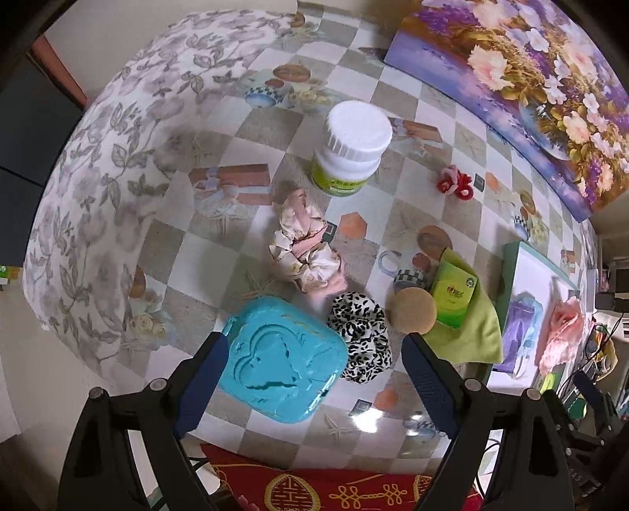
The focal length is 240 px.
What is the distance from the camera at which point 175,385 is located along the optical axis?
0.225 ft

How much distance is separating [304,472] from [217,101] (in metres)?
0.480

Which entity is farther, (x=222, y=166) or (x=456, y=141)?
(x=456, y=141)

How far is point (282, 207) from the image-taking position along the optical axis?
22.4 cm

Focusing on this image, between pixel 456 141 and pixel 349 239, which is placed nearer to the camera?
pixel 349 239

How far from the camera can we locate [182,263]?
23.1 cm

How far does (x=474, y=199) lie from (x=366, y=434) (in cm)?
33.9

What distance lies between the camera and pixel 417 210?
26.0 cm

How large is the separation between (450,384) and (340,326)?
15.3cm

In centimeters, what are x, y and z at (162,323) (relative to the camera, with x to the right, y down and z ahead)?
(-16.7, 6.0, 22.5)

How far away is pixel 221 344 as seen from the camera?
10.1 cm

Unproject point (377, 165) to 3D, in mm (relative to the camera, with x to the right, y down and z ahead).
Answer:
(54, -88, 185)

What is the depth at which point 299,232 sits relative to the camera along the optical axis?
0.736 ft

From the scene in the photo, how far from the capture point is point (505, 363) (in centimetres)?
24.3

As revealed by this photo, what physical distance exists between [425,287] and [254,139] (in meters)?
0.262

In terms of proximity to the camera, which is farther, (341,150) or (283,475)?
(283,475)

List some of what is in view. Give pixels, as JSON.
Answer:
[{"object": "red embroidered cloth", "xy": [315, 488]}]

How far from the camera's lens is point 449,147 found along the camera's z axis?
27.0 centimetres
